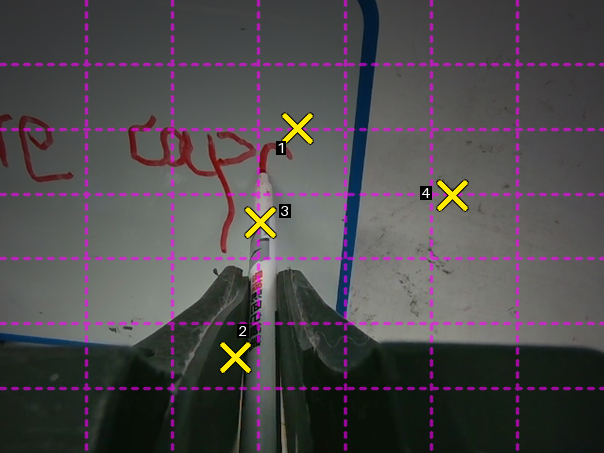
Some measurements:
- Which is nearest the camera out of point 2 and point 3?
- point 2
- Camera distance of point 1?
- roughly 17.8 cm
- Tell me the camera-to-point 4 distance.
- roughly 31.9 cm
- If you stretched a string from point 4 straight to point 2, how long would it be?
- roughly 26.7 cm
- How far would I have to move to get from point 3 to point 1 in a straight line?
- roughly 4.6 cm
